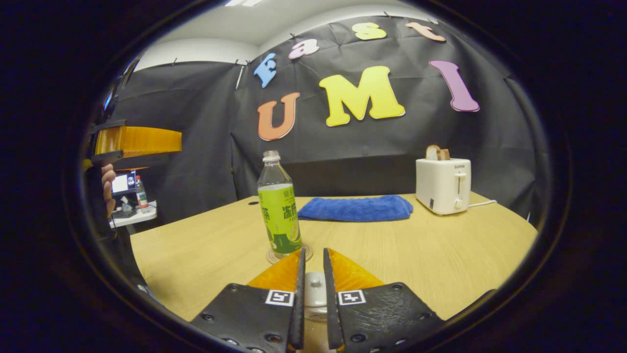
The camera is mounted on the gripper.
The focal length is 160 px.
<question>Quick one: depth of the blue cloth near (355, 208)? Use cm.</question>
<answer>46.1 cm.</answer>
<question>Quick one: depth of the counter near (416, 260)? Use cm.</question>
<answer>19.1 cm.</answer>
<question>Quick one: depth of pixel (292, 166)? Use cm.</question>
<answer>78.1 cm.</answer>
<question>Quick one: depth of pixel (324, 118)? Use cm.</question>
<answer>65.6 cm.</answer>
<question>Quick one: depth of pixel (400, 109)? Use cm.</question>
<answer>46.1 cm.</answer>
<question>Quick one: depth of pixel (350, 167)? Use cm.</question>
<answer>63.1 cm.</answer>
